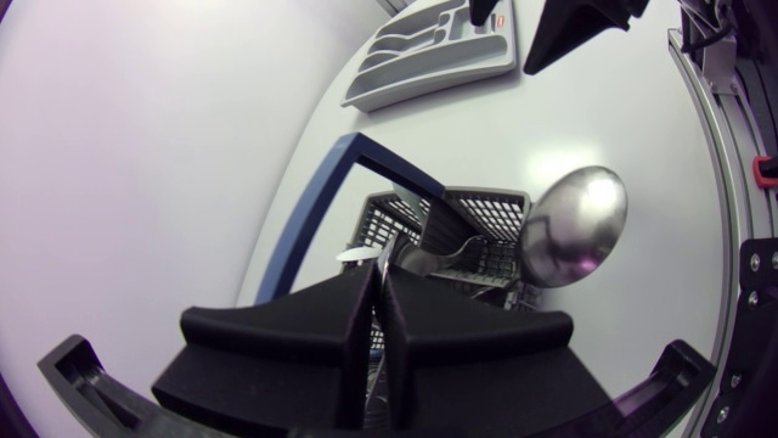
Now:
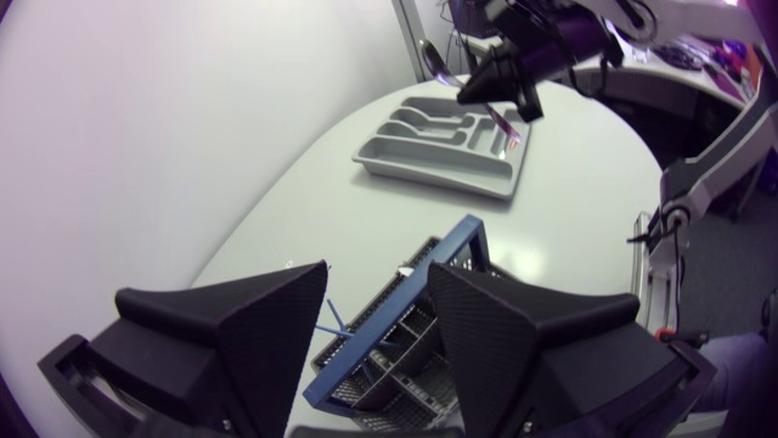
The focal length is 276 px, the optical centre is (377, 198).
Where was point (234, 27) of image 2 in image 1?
[187, 46]
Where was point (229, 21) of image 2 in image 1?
[180, 43]
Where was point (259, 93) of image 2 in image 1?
[237, 90]
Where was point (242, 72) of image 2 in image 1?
[213, 79]
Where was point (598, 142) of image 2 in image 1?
out of view
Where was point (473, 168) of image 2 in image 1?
[466, 58]
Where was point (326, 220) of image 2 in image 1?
hidden
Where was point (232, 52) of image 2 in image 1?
[196, 67]
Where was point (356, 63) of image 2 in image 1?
[325, 26]
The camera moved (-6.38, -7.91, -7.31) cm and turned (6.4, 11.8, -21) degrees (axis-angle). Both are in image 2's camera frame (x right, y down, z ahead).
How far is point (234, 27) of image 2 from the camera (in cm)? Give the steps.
Same point in image 1: (187, 46)
Lens distortion: too large to triangulate
Depth ≈ 56.5 cm
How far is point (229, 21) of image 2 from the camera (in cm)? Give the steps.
Same point in image 1: (180, 43)
Lens distortion: too large to triangulate
Depth ≈ 54.7 cm
